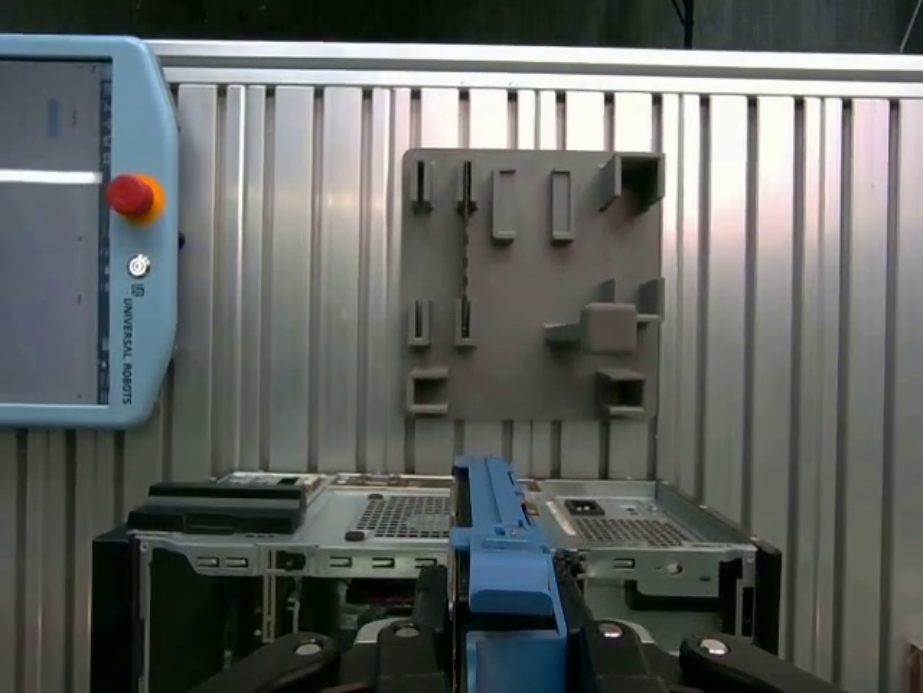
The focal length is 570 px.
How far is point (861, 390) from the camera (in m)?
0.469
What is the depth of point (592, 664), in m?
0.100
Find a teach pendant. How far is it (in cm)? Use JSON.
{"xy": [71, 231], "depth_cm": 42.6}
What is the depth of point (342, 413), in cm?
46.1
